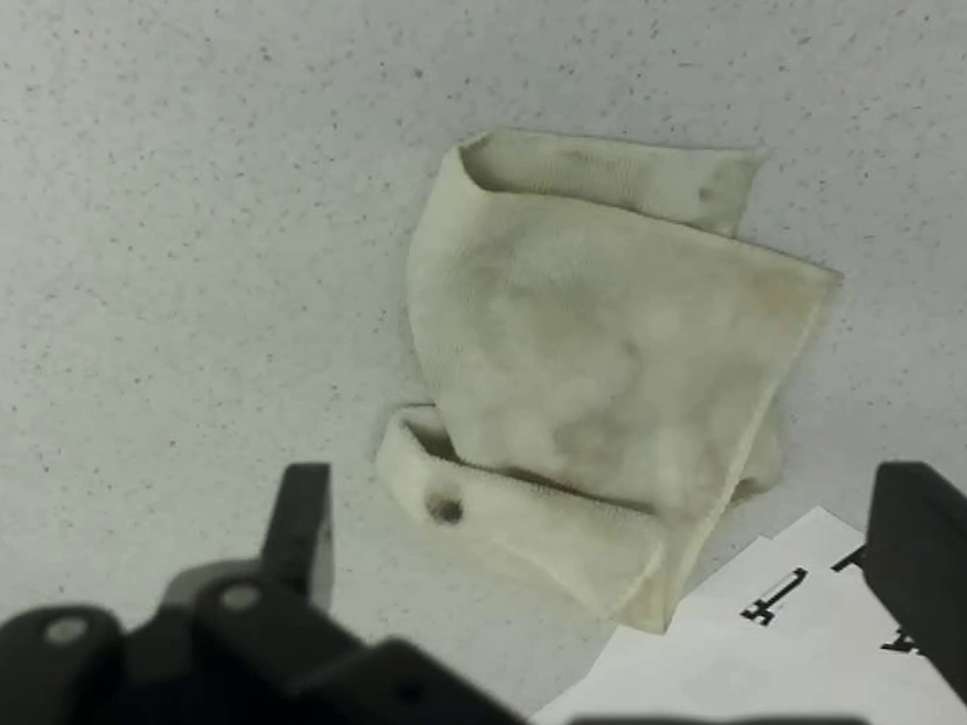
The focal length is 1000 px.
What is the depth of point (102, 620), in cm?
11.1
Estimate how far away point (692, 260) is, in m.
0.36
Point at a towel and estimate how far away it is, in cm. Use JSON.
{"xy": [612, 323], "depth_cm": 36.7}
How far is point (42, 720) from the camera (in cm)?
9.4
